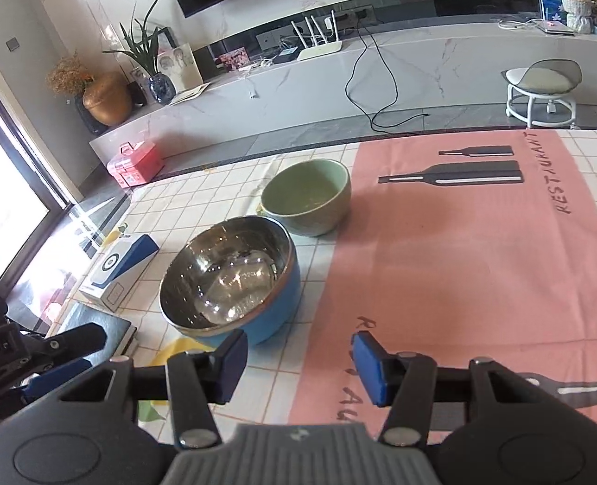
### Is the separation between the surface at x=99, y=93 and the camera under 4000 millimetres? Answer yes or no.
yes

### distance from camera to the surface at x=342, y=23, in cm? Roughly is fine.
131

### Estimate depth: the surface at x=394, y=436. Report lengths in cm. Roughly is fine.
5

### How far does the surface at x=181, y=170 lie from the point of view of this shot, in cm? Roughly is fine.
167

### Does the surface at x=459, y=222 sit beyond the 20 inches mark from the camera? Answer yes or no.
no

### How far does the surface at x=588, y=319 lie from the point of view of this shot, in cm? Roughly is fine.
20

